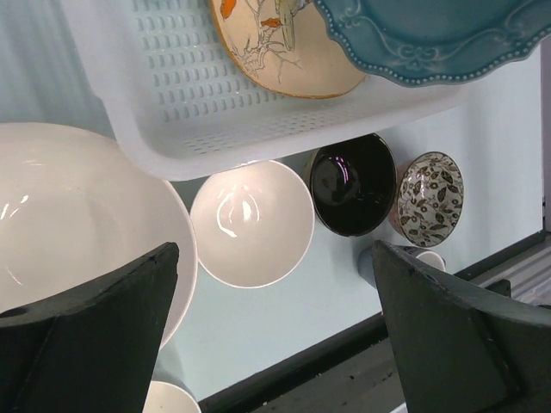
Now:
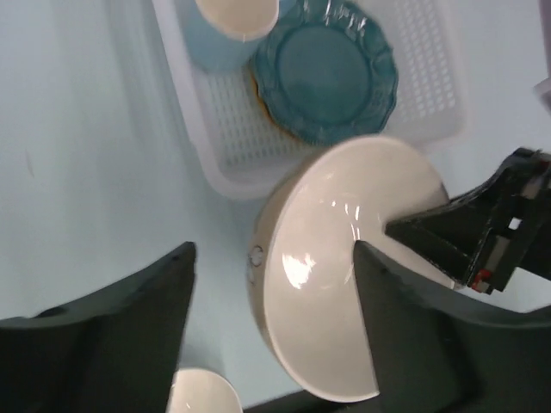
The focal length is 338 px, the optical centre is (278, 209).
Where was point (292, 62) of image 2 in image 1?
out of view
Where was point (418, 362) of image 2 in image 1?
on the gripper
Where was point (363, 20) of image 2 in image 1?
out of view
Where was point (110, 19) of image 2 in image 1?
out of view
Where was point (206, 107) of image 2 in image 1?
[111, 34]
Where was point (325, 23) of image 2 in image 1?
out of view
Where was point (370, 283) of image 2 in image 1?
on the gripper
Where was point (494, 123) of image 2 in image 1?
hidden
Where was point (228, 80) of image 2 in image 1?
out of view
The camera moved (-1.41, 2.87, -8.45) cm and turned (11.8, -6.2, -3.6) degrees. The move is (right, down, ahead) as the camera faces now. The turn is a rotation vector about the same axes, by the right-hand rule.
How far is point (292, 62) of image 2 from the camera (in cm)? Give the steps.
Same point in image 1: out of view, so can't triangulate
Depth by eye ≈ 42.4 cm
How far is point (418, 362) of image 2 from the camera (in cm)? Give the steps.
Same point in image 1: it moves with the camera, so can't triangulate
Depth by eye ≈ 8.2 cm
